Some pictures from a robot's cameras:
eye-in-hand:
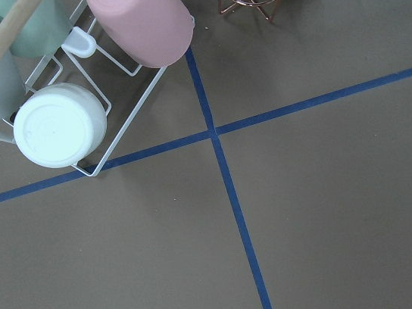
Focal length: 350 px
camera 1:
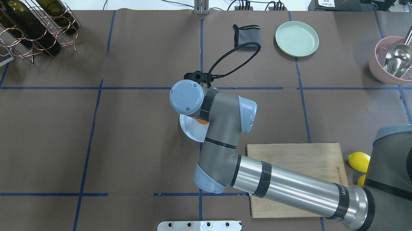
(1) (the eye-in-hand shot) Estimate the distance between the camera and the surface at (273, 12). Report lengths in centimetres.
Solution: 43.5 cm
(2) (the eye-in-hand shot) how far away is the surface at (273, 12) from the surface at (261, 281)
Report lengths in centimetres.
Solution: 32.7 cm
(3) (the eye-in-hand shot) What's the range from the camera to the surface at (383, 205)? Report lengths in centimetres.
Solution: 42.1 cm
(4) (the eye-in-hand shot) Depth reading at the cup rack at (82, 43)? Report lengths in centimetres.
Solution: 27.9 cm
